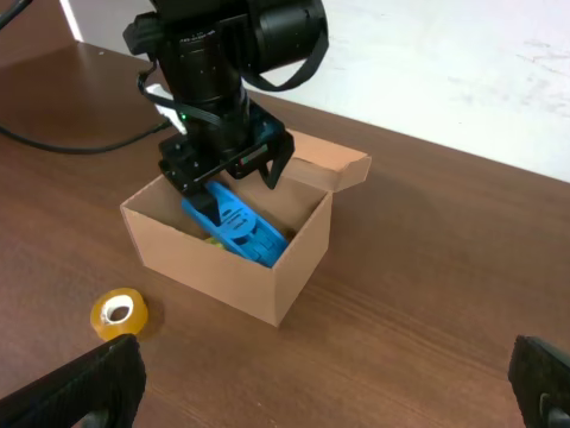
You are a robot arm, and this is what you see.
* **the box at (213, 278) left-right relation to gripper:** Left.
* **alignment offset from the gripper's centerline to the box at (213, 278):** 13.0 cm to the left and 17.0 cm down.
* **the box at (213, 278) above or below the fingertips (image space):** Above.
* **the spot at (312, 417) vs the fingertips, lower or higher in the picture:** Lower.
